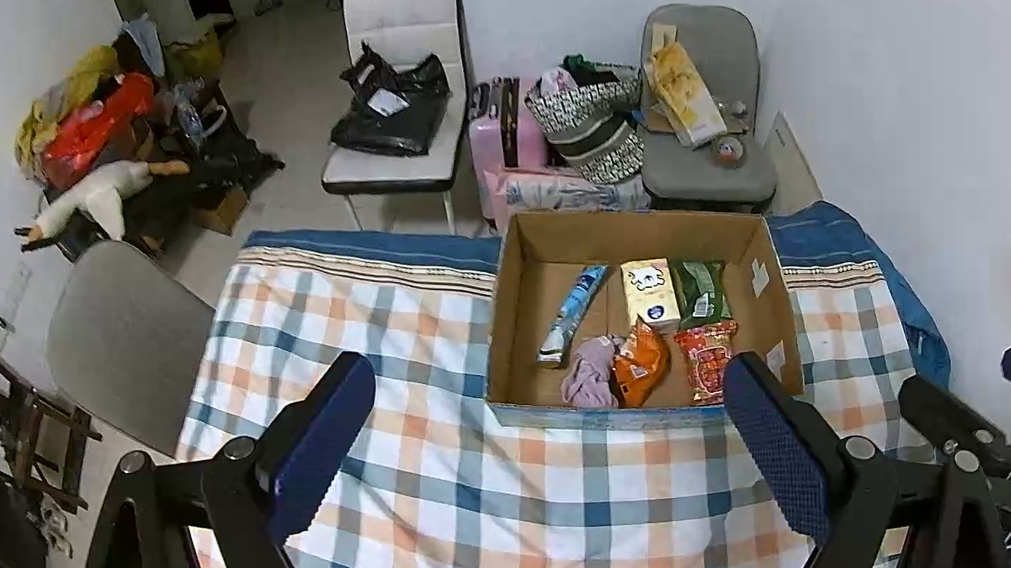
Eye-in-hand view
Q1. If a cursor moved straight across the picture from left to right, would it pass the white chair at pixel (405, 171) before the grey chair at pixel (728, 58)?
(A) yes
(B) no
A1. A

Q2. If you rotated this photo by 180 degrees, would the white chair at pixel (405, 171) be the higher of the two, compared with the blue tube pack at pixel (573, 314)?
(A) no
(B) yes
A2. A

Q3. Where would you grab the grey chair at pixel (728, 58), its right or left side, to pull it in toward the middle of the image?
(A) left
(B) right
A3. A

